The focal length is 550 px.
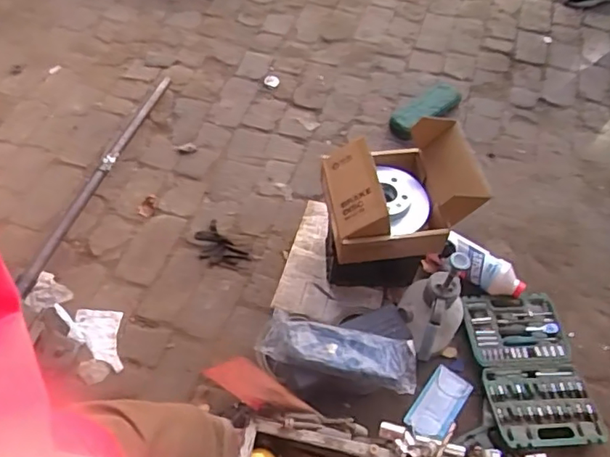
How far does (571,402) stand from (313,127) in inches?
42.59

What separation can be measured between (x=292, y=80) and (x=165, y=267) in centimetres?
82.5

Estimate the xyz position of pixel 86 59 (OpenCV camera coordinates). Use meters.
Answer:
(-0.729, -0.564, 1.847)

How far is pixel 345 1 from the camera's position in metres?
2.28

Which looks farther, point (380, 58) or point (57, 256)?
point (380, 58)

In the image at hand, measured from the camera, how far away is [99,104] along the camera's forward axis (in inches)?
69.21

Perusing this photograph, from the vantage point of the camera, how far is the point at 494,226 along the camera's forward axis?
1.60m

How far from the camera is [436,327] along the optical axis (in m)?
1.18

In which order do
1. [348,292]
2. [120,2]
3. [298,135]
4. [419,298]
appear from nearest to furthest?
1. [419,298]
2. [348,292]
3. [298,135]
4. [120,2]

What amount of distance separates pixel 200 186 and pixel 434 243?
2.349 ft

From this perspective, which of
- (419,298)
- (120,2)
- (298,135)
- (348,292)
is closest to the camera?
(419,298)

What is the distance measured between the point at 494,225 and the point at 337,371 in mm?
735

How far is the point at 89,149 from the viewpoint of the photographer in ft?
5.37

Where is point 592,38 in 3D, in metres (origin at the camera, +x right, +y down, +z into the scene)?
(1.171, -0.772, 2.247)

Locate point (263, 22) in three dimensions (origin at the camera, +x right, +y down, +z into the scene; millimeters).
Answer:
(-158, -780, 2087)

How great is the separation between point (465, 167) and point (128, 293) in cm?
90.2

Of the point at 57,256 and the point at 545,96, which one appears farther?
the point at 545,96

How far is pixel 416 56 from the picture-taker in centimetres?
207.1

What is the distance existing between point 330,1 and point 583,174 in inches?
47.16

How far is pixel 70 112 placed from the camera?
66.83 inches

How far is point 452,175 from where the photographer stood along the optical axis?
1351 millimetres

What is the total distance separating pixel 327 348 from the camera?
113.9 cm

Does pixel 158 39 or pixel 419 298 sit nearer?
pixel 419 298
